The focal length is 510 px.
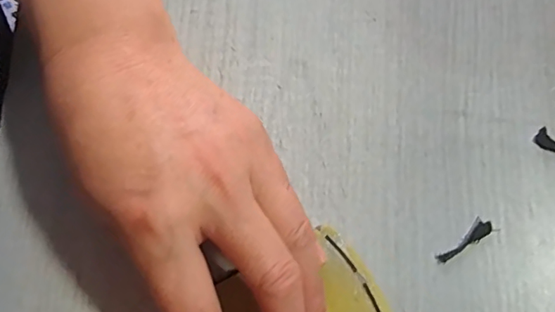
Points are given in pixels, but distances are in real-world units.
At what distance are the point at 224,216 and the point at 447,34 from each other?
0.538ft

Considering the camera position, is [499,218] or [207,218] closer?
[207,218]

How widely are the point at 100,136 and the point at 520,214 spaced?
0.656 ft

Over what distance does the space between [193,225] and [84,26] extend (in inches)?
3.75

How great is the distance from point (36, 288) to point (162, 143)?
0.343ft

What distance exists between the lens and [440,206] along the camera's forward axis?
0.255 m

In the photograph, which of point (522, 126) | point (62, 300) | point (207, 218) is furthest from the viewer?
point (522, 126)

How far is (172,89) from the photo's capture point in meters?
0.213

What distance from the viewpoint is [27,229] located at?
0.808 feet

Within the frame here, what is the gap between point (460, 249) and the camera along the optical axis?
0.250 m

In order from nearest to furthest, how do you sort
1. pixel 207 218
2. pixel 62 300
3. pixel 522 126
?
1. pixel 207 218
2. pixel 62 300
3. pixel 522 126

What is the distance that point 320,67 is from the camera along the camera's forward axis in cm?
26.8

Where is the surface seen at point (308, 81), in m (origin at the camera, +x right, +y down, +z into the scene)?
(0.016, -0.039, 0.267)

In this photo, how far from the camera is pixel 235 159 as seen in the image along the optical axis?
0.201m

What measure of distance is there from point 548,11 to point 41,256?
290 millimetres

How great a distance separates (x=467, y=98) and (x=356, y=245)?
9.8 cm

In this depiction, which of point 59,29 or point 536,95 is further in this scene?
point 536,95

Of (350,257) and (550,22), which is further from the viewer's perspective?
(550,22)

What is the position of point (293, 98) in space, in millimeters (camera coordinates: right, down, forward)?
(8, -30, 264)

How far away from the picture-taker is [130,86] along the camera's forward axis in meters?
0.207

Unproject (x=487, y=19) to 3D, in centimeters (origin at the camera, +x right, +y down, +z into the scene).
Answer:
(11.5, -7.5, 27.7)

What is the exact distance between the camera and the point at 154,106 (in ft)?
0.675

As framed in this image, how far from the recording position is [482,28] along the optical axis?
0.275m
